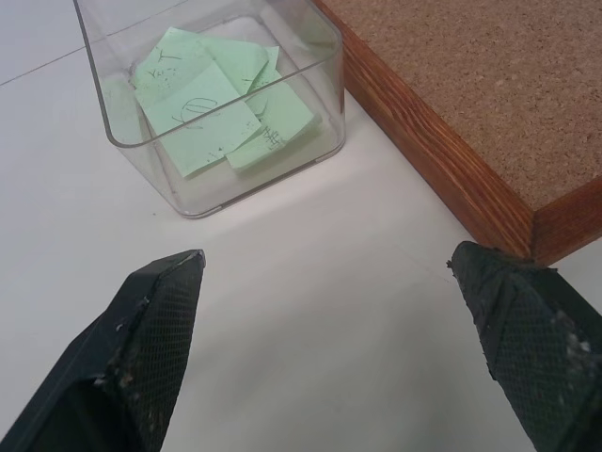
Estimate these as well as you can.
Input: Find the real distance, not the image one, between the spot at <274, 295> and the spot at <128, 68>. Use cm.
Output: About 18.2 centimetres
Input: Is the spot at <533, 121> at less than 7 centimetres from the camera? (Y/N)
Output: N
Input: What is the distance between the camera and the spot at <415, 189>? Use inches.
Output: About 6.8 inches
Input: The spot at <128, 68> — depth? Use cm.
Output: About 23.5 centimetres
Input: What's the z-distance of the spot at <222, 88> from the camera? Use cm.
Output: About 20.8 centimetres
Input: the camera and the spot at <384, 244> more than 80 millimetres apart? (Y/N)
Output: Y
